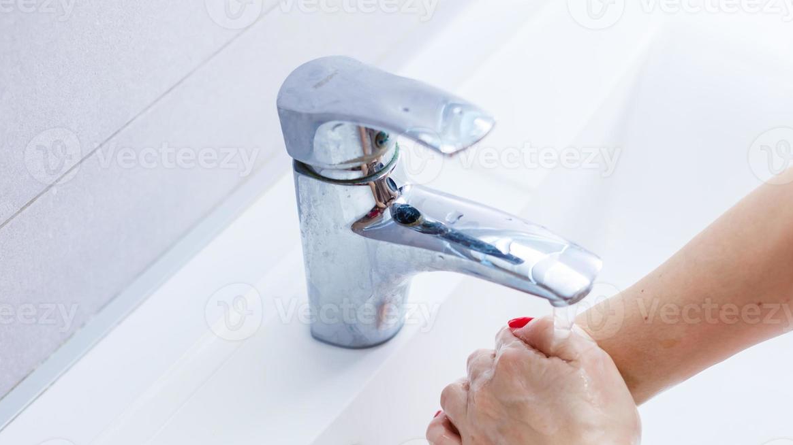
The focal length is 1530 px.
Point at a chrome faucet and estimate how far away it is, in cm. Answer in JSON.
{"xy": [392, 209], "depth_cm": 74.4}
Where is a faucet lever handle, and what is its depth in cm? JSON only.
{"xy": [370, 110], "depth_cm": 67.1}
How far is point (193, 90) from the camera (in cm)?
82.7
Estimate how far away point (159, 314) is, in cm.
84.4
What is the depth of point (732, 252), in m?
0.781
